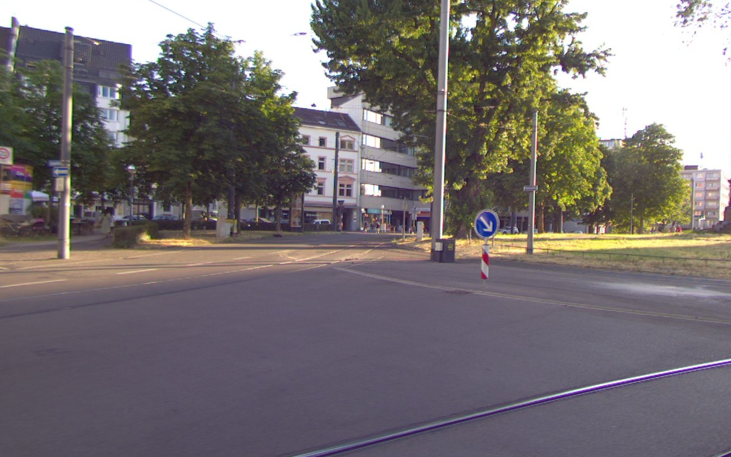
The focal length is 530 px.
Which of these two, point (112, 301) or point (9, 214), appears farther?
point (9, 214)

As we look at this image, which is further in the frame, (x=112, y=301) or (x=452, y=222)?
(x=452, y=222)

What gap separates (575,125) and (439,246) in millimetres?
34175

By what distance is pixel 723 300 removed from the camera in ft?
34.9

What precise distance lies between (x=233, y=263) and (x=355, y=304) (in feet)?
28.5

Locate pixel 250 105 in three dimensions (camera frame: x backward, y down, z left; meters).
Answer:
(-31.46, -6.96, 6.70)

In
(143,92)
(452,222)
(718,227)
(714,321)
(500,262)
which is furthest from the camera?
(718,227)

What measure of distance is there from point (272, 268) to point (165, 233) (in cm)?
2137

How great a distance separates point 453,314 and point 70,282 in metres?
8.30

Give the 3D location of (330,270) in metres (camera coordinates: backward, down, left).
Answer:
(-14.54, 1.12, 0.95)

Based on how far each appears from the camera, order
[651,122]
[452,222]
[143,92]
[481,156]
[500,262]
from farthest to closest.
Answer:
[651,122] > [452,222] > [481,156] > [143,92] > [500,262]

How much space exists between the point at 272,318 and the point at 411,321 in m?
2.00

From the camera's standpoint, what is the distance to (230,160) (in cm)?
3313

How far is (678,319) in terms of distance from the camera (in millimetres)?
8503

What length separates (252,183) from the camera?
1476 inches

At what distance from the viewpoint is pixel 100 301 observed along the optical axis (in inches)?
351

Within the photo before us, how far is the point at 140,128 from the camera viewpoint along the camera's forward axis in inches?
1190

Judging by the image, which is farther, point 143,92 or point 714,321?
point 143,92

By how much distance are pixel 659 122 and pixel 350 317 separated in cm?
7783

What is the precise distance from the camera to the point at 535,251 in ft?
80.6

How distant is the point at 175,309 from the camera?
8.14 meters

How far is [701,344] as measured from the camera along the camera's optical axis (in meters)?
6.70

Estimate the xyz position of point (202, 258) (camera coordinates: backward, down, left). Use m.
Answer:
(-18.82, 1.00, 5.67)
